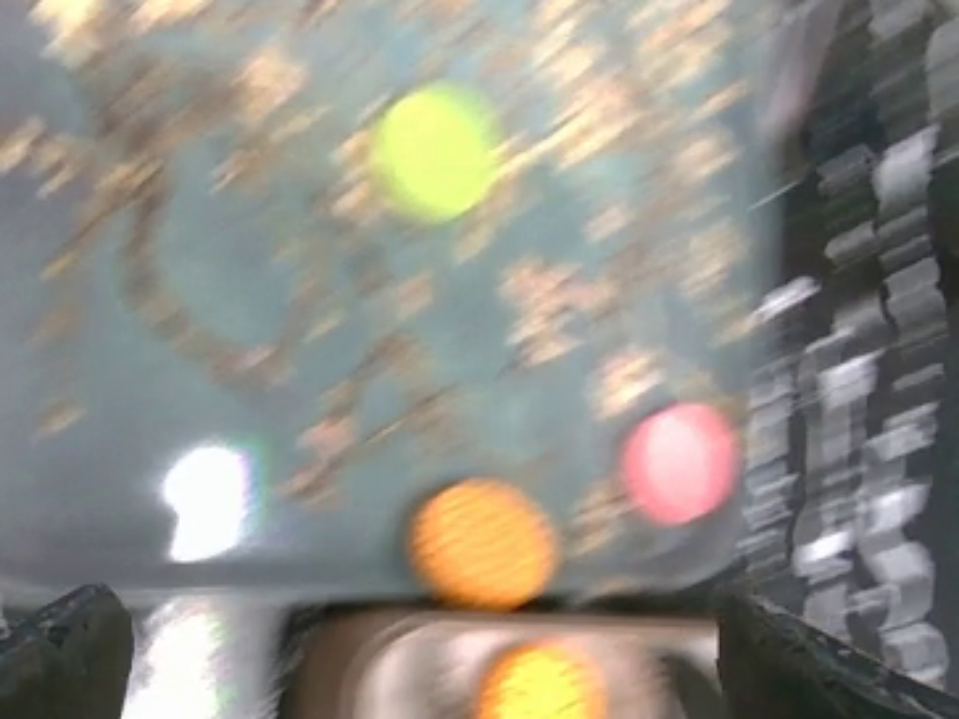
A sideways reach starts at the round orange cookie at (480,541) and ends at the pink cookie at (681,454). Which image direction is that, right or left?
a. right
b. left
a
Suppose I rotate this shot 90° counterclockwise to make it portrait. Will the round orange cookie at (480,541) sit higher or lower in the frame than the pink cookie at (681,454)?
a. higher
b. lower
b
